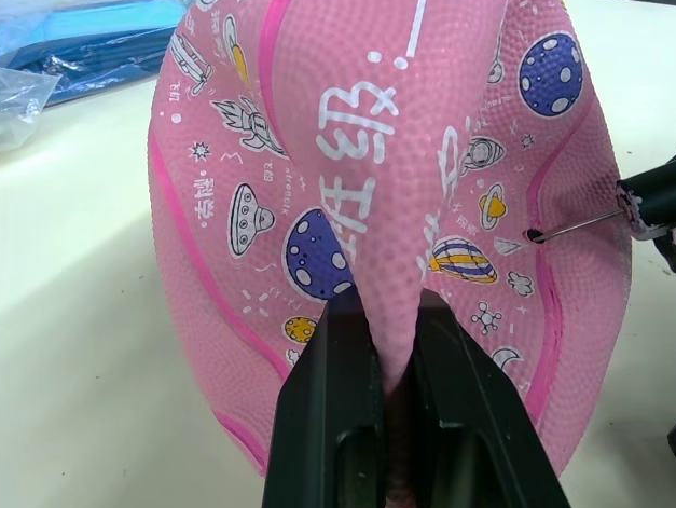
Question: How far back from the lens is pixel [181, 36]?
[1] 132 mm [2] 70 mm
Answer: [1] 132 mm

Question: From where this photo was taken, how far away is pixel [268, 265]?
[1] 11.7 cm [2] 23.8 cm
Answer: [1] 11.7 cm

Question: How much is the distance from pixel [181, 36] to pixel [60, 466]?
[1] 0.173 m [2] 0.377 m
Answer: [1] 0.173 m

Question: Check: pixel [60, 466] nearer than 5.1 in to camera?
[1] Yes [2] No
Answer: [2] No

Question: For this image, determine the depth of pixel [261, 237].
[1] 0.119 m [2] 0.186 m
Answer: [1] 0.119 m

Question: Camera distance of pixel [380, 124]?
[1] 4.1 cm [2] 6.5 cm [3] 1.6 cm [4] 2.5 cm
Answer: [2] 6.5 cm

